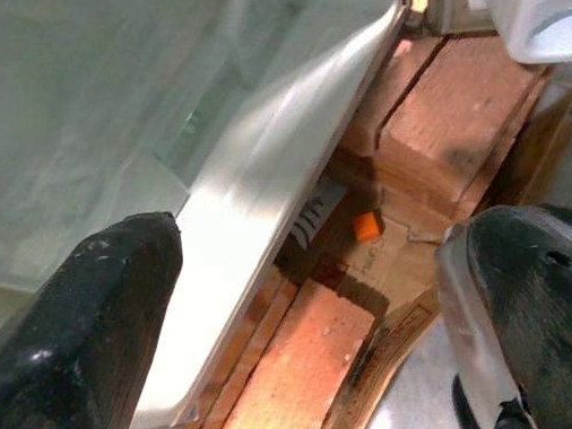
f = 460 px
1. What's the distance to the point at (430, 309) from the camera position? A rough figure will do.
The point at (430, 309) sits about 20 in away.
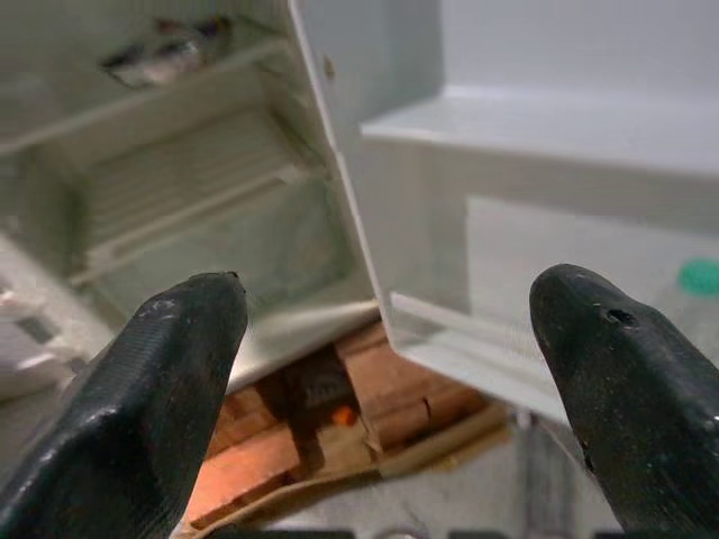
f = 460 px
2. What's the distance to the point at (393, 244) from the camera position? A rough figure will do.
The point at (393, 244) sits about 19 in away.
